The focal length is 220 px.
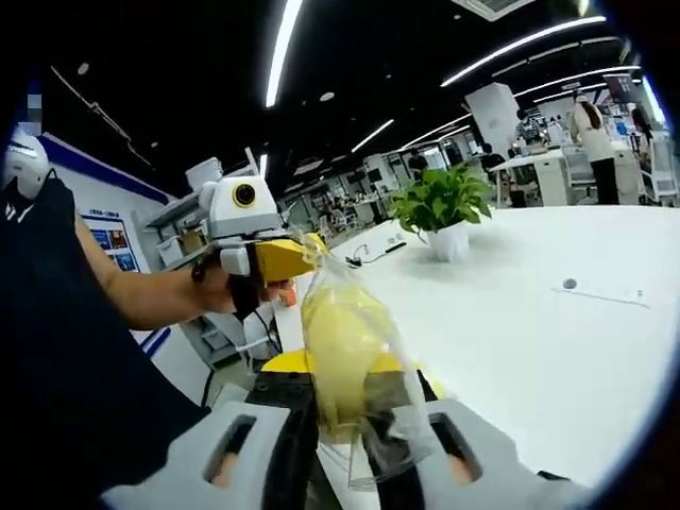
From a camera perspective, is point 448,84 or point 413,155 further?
point 413,155

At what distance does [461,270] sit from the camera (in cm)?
63.4

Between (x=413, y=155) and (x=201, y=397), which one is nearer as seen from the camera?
(x=201, y=397)

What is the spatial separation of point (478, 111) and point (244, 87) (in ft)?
16.910

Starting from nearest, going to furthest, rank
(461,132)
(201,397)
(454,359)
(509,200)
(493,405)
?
(493,405)
(454,359)
(201,397)
(509,200)
(461,132)

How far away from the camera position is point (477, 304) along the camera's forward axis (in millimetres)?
453

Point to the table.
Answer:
(531, 340)

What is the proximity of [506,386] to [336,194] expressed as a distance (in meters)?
5.999

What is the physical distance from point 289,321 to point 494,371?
2.418ft

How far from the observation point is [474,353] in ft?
1.092

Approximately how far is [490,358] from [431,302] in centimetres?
26.7

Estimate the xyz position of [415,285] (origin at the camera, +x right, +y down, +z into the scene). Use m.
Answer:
(0.241, 0.111, 0.691)

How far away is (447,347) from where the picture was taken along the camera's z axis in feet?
1.255

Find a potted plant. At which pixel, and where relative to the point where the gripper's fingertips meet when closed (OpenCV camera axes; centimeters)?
(441, 202), offset (28.9, -20.2, 48.7)

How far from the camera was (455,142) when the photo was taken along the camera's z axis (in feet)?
16.184

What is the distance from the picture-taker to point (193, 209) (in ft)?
7.480

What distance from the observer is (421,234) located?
1.169m

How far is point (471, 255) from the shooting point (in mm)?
685

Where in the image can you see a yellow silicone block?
(342, 345)

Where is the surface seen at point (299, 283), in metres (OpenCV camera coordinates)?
(-0.247, 0.187, 1.284)
